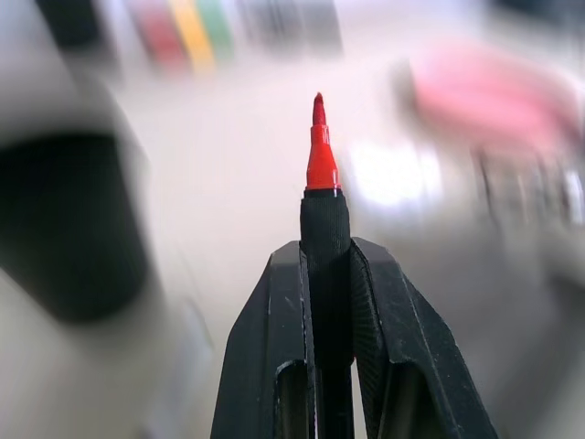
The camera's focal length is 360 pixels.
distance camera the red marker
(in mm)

98mm.

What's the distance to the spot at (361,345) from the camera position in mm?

72mm.

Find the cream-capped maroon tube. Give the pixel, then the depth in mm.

The camera can't see the cream-capped maroon tube from here.

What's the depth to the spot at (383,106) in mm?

411mm.

